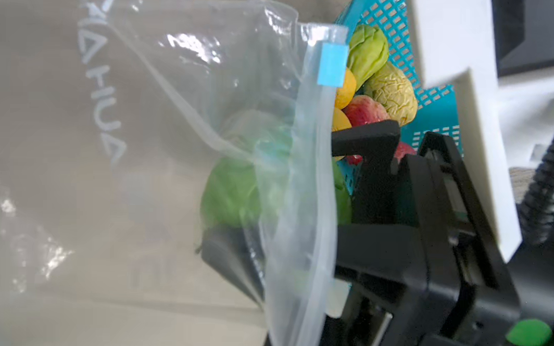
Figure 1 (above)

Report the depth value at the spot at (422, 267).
4.2 inches

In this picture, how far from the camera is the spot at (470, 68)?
3.9 inches

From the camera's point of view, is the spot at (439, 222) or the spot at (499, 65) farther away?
the spot at (439, 222)

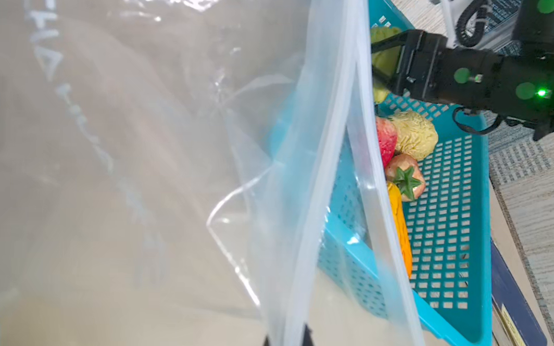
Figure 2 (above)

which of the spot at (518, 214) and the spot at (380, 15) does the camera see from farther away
the spot at (518, 214)

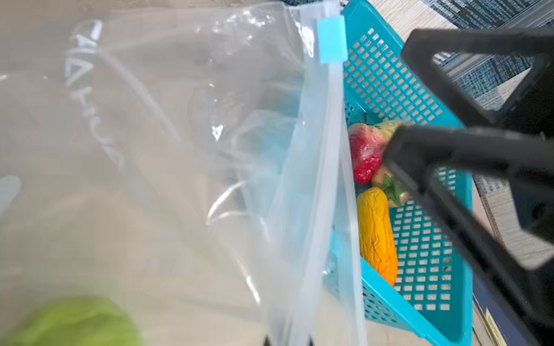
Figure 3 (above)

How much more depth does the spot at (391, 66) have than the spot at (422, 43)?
13.6 inches

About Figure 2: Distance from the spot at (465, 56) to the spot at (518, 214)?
20.2 inches

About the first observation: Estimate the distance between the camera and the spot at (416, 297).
4.1 inches

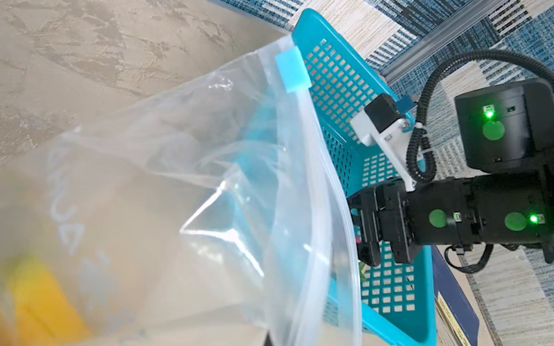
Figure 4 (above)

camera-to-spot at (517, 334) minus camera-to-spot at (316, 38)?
7.0 inches

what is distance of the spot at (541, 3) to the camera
25.3 inches

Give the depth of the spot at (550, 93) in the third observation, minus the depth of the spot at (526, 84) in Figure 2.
-5.9 inches

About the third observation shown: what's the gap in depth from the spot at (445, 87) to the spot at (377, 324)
9.4 inches

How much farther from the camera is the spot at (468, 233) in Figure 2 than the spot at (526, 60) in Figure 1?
11.5 inches

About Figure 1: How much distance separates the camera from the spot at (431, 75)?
4.0 inches

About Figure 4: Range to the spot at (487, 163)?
10.4 inches

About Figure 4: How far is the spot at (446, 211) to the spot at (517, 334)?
21.5 inches

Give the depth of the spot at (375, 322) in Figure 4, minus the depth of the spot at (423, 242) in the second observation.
-3.5 inches

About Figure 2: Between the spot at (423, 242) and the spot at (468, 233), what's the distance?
2.1 inches

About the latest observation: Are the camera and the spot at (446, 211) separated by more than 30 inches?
nope

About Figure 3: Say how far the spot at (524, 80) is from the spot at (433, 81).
1.6 inches

